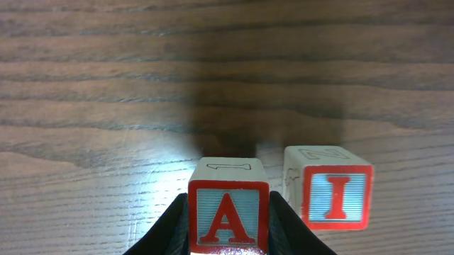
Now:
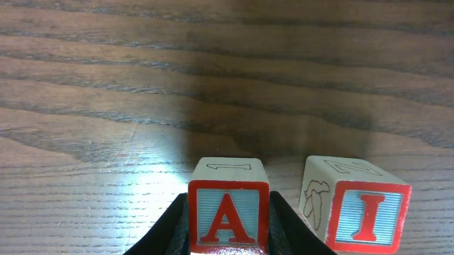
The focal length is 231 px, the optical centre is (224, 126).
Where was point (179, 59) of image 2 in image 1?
[159, 69]
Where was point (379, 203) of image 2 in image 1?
[346, 184]
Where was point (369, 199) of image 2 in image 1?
[336, 181]
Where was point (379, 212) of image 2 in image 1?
[346, 192]
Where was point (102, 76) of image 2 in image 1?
[93, 91]
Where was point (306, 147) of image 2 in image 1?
[284, 139]
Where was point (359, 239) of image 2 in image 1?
[330, 217]
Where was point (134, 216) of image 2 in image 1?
[133, 214]
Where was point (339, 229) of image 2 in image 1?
[311, 210]
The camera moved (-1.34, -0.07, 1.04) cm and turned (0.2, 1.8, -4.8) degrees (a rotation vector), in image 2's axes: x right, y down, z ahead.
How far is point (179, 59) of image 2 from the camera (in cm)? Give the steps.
Match in image 1: (159, 69)
Lens distortion: small
Corrected for the turn = (159, 69) rotated by (-0.2, -1.8, 4.8) degrees = (156, 64)
Parallax in x = 156 - 179 = -23 px
Pixels from centre = 156 - 224 = -68 px
Depth = (focal length · move right - pixels from centre · move ahead) / parallax = (231 · (-1.34) - (-68) · 1.04) / (-23) = (-309.54 - (-70.72)) / (-23) = -238.82 / (-23) = 10.4 cm
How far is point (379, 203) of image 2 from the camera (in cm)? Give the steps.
Match in image 1: (346, 184)
Lens distortion: small
Corrected for the turn = (346, 184) rotated by (-0.2, -1.8, 4.8) degrees = (332, 194)
Parallax in x = 332 - 379 = -47 px
Pixels from centre = 332 - 224 = 108 px
Depth = (focal length · move right - pixels from centre · move ahead) / parallax = (231 · (-1.34) - 108 · 1.04) / (-47) = (-309.54 - 112.32) / (-47) = -421.86 / (-47) = 9.0 cm
